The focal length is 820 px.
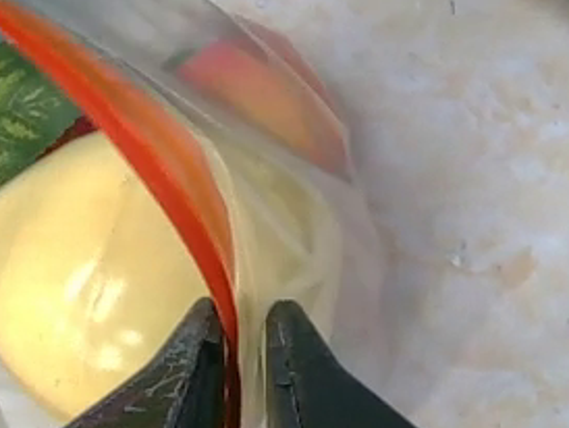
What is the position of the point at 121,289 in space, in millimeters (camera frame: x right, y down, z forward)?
(-35, 16, 174)

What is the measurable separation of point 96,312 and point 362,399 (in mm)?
94

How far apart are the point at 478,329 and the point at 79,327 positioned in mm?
222

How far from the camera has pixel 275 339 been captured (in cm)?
11.9

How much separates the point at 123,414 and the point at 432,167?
0.977 ft

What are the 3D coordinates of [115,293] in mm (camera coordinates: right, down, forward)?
(-36, 17, 175)

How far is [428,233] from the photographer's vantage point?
0.366 m

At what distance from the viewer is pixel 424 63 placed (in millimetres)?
382

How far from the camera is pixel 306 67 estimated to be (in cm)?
38.8

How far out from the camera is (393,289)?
363 millimetres

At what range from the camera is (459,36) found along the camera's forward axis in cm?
38.3

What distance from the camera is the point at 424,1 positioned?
1.275 ft

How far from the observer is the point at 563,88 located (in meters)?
0.371

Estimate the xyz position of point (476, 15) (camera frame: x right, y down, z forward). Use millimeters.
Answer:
(90, -94, 384)

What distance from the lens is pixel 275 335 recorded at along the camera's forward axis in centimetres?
12.0
